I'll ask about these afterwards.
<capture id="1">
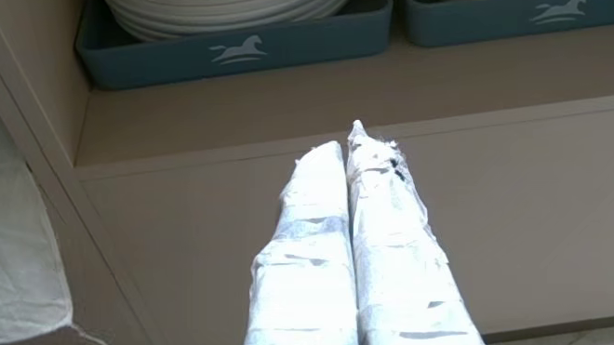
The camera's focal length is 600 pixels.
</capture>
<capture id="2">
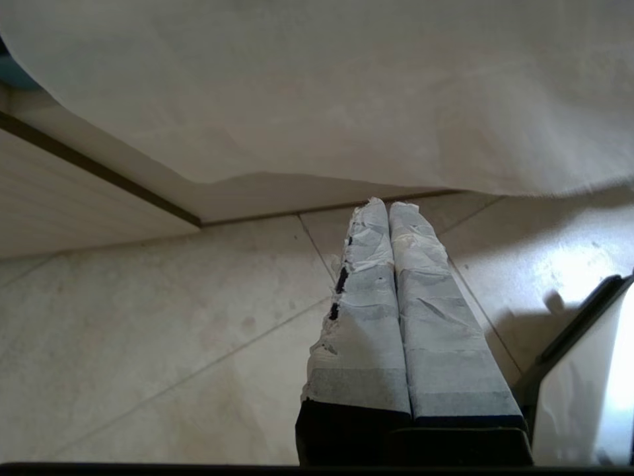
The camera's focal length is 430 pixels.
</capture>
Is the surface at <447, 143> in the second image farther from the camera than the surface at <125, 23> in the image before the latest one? No.
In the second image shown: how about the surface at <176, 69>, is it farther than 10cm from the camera Yes.
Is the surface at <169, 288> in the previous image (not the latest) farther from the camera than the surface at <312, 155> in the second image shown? Yes.
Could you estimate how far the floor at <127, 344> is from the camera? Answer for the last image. Approx. 80.7cm.
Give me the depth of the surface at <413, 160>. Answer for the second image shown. Approx. 38.5cm.
